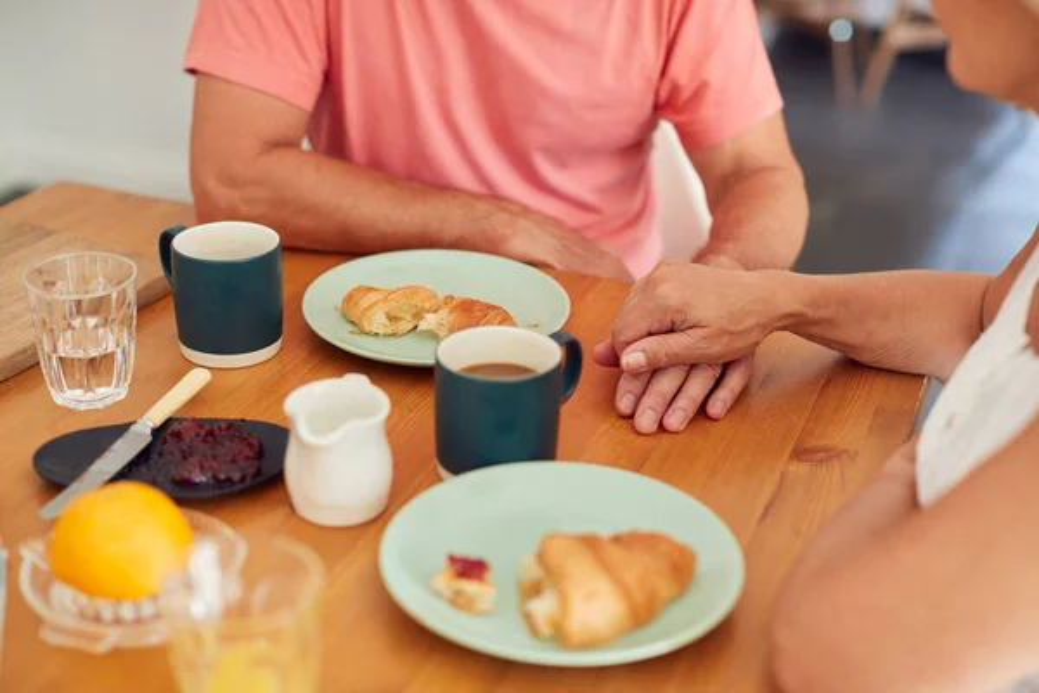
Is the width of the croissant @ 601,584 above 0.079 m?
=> no
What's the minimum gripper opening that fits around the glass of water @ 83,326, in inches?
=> That'd be about 2.7 in.
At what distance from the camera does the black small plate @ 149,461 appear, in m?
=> Somewhere near 1.197 m.
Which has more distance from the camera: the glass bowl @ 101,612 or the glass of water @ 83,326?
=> Farther: the glass of water
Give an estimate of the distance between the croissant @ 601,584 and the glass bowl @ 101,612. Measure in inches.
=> About 11.0 in apart.
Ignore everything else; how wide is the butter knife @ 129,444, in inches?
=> Roughly 0.6 in.
